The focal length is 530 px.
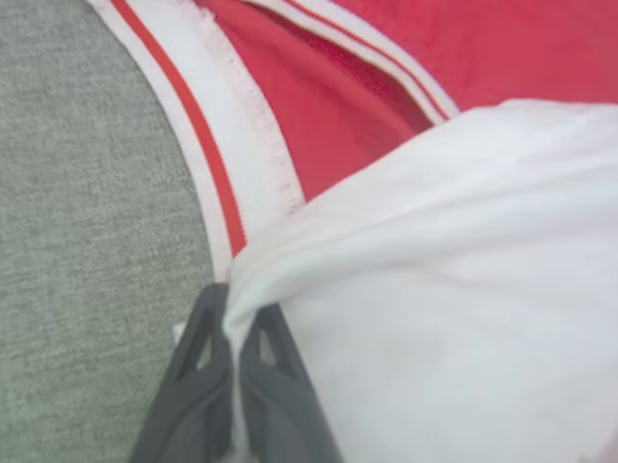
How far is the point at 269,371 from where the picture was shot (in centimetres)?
7.9

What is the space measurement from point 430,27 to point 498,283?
79 mm

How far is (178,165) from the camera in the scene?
0.408ft

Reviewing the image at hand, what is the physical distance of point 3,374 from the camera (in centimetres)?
9.7

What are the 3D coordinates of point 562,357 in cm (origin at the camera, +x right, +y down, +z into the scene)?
(5.2, 2.6, 11.2)

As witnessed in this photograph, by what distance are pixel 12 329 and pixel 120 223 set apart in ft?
0.104

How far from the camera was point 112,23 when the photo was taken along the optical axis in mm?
138

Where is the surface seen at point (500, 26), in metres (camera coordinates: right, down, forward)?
(0.055, -0.060, 0.160)

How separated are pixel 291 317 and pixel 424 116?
0.220 feet

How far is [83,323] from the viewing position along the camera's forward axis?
10.4 cm

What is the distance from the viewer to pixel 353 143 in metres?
0.133

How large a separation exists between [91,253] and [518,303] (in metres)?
0.092

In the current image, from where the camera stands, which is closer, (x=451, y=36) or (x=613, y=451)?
(x=613, y=451)

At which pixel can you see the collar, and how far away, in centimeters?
[210,127], 12.7 centimeters

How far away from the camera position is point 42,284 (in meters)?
0.106

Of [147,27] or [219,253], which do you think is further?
[147,27]

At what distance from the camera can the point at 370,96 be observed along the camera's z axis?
13.8 centimetres

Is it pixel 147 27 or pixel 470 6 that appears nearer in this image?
pixel 147 27
